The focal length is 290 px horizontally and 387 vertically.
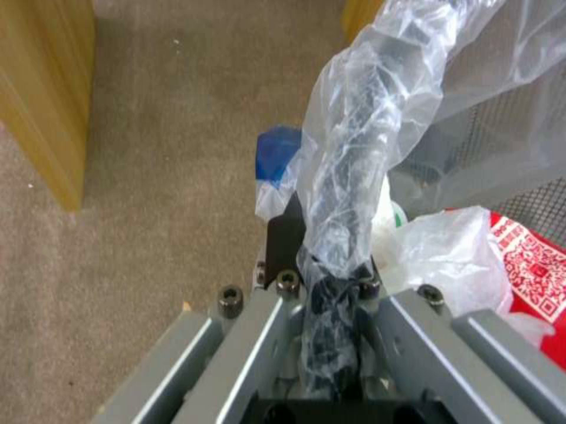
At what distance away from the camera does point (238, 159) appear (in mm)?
625

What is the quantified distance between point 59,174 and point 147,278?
0.181 metres

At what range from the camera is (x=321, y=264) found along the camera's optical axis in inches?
3.99

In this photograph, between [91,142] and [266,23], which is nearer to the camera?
[91,142]

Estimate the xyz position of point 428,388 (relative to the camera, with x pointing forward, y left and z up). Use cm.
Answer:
(7.5, -3.7, -3.4)

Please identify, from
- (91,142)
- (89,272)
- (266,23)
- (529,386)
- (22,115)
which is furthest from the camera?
(266,23)

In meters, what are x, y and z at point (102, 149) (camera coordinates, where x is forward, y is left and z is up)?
(0.563, 0.360, 0.093)

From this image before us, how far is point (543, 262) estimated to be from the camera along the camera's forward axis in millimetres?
124

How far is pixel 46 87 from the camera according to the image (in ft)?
1.364

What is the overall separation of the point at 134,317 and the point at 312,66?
2.045 feet

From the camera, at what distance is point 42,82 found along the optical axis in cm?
40.8

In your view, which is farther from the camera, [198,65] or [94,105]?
[198,65]

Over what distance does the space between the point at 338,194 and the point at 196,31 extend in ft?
2.528

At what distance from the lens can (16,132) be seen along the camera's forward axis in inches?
14.42

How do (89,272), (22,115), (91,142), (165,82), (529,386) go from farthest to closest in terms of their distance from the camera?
(165,82), (91,142), (89,272), (22,115), (529,386)

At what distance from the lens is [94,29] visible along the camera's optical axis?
66.1 centimetres

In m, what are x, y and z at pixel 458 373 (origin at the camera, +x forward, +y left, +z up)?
(0.067, -0.040, -0.028)

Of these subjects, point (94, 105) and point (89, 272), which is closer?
point (89, 272)

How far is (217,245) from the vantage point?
54.3 centimetres

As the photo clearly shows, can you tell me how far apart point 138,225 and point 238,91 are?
0.333 metres

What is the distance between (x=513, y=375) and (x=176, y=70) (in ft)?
2.438

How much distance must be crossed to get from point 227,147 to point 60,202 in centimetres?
30.9

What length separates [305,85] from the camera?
2.484ft
